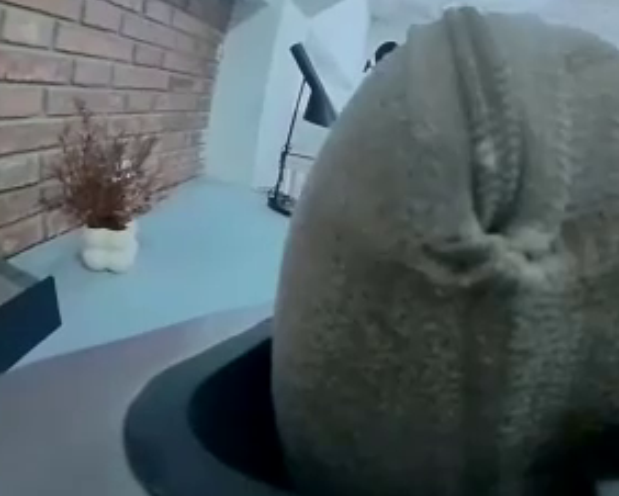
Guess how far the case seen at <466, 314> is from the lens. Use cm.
5.7 cm.
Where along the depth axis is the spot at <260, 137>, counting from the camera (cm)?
120.6 cm.
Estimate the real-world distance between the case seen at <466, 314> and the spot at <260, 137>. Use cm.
123.8 cm.
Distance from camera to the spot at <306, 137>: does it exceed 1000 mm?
Yep.
